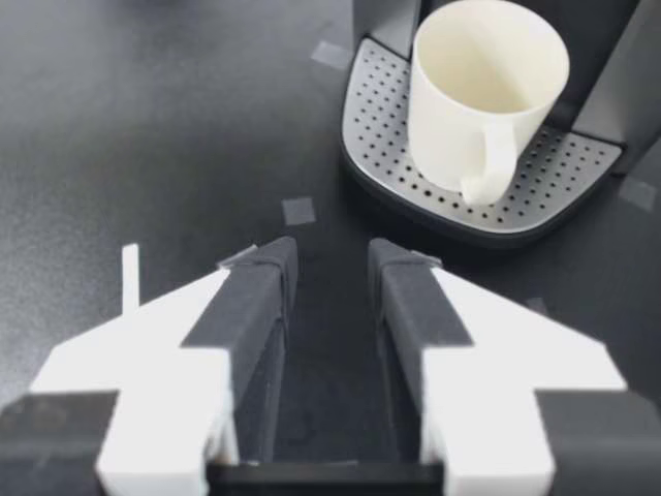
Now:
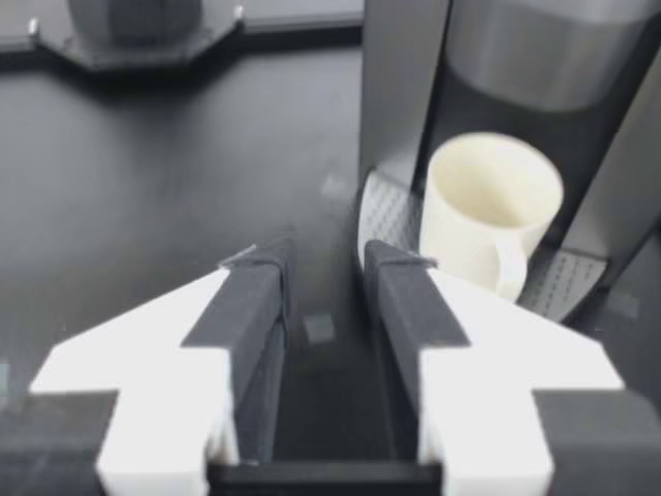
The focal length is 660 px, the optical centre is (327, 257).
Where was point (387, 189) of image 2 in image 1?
[381, 60]
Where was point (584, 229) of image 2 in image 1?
[597, 111]
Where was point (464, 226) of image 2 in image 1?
[449, 109]
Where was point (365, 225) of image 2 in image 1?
[353, 102]
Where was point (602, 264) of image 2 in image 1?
[616, 149]
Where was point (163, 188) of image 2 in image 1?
[139, 54]
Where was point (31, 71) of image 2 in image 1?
out of view
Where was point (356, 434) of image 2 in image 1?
[330, 327]
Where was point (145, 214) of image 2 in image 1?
[118, 84]
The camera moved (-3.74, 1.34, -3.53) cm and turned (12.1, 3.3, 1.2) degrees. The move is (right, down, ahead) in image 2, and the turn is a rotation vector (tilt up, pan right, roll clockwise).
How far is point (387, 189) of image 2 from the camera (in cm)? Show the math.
In image 1: (381, 60)
Lens distortion: small
Without the rotation = (381, 60) rotated by (-12.1, -3.3, -1.2) degrees = (339, 205)
Disparity in x = 339 - 387 = -48 px
Pixels from centre = 339 - 327 = 12 px
Depth = (focal length · move right - pixels from centre · move ahead) / disparity = (660 · (-3.74) - 12 · (-3.53)) / (-48) = (-2468.4 - (-42.36)) / (-48) = -2426.04 / (-48) = 50.5 cm
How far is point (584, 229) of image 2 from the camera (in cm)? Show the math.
In image 1: (597, 111)
Lens distortion: small
Without the rotation = (597, 111) rotated by (-12.1, -3.3, -1.2) degrees = (546, 249)
Disparity in x = 546 - 584 = -38 px
Pixels from centre = 546 - 327 = 219 px
Depth = (focal length · move right - pixels from centre · move ahead) / disparity = (660 · (-3.74) - 219 · (-3.53)) / (-38) = (-2468.4 - (-773.07)) / (-38) = -1695.33 / (-38) = 44.6 cm
